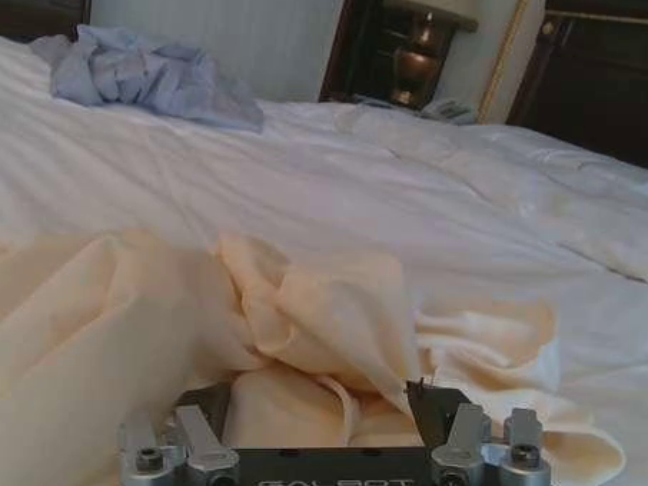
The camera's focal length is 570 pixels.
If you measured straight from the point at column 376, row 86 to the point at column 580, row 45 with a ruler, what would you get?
66.8 inches
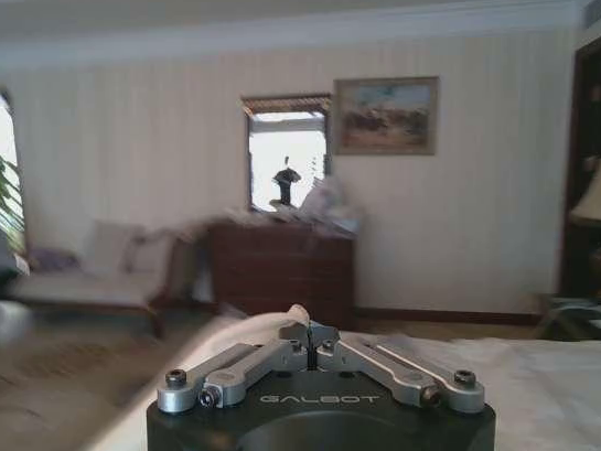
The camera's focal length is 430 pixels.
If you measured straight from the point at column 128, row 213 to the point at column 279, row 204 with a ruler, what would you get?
56.8 inches
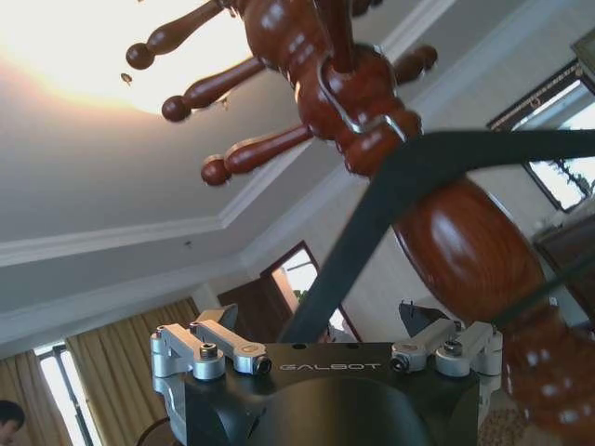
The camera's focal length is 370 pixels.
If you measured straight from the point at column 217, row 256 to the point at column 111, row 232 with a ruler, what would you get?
69.5 inches
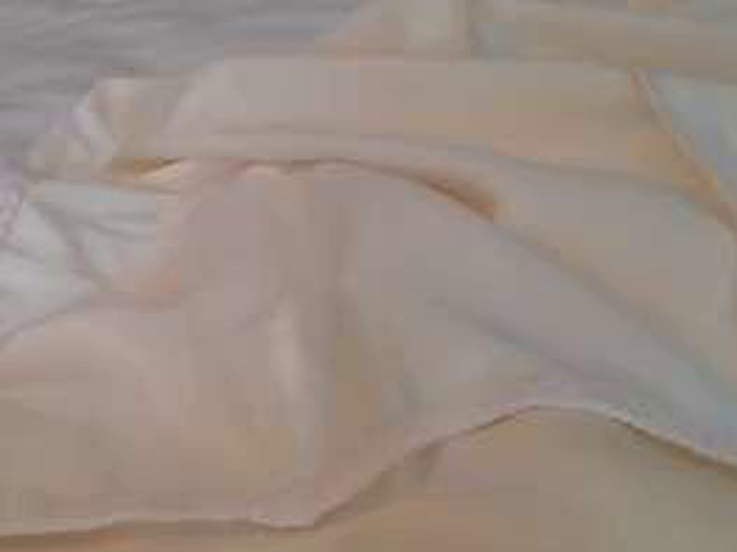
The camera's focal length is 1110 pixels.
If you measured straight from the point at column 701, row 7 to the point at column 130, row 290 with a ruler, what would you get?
8.7 inches
